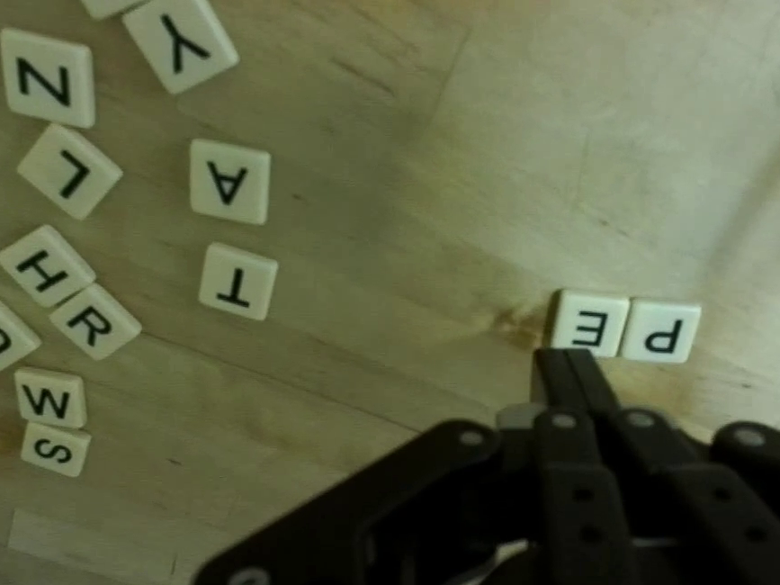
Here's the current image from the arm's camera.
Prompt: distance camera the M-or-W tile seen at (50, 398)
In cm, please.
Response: Roughly 20.3 centimeters from the viewpoint.

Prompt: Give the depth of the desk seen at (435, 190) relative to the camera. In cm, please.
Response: The camera is 16.8 centimeters from the desk seen at (435, 190).

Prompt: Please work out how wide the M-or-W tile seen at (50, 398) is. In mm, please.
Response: roughly 20 millimeters

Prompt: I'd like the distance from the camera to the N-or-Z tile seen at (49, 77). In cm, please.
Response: Approximately 15.2 centimeters.

